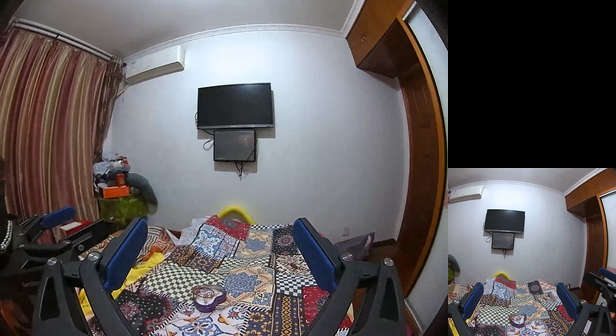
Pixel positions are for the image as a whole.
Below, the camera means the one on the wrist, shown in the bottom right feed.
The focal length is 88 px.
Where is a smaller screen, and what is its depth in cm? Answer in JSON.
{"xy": [502, 240], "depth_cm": 149.0}
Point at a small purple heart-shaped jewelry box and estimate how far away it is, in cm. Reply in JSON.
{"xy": [517, 320], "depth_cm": 38.6}
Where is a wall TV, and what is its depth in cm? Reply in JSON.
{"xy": [504, 221], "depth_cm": 145.7}
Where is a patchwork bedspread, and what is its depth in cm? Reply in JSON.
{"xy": [530, 297], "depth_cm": 67.9}
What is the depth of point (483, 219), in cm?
145.3
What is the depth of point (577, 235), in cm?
179.7
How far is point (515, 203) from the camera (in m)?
1.51
